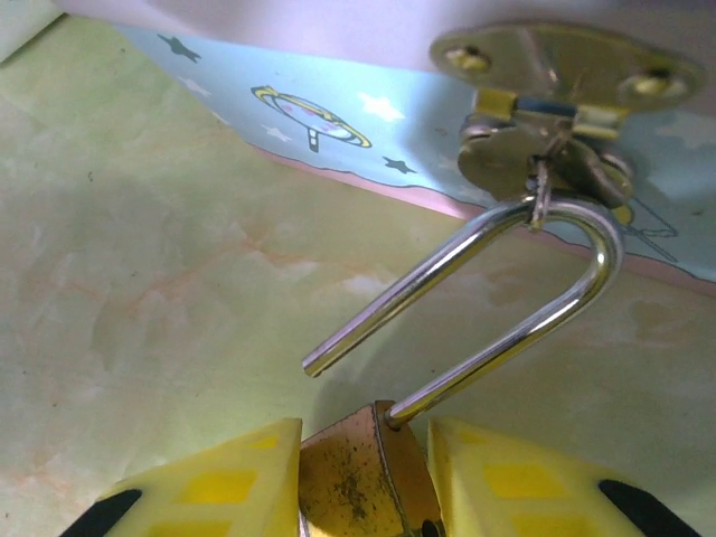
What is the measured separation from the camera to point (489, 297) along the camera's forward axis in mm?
98

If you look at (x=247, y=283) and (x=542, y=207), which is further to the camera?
(x=247, y=283)

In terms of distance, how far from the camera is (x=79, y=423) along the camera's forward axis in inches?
5.03

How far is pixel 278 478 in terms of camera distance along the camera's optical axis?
6.7 centimetres

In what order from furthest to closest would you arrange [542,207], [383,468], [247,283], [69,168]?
[69,168]
[247,283]
[383,468]
[542,207]

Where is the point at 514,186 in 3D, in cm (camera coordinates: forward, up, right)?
(6.1, 1.2, 2.1)

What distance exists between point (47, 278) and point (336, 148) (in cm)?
11.7

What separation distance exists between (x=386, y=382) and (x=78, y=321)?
0.10 metres

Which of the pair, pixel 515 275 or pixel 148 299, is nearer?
pixel 515 275

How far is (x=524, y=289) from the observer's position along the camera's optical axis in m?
0.10

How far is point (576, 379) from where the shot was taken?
9.0 cm

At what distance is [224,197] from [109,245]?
4.4 centimetres

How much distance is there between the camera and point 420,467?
0.08m

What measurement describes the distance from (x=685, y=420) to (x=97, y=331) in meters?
0.15

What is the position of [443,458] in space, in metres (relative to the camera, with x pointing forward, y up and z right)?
(0.075, -0.033, 0.014)

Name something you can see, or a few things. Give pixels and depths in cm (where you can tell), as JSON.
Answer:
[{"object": "hasp", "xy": [559, 124], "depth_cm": 4.6}, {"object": "padlock", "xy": [358, 476], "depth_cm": 7.9}, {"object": "pale blue tin", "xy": [225, 84]}, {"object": "table", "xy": [135, 281], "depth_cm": 13.2}]

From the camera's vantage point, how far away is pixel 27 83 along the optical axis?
0.555 feet

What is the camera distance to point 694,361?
8.4 centimetres
